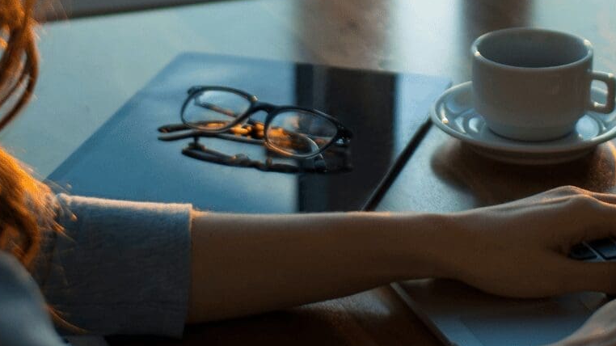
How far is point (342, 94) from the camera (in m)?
1.088
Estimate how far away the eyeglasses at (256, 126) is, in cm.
110.2
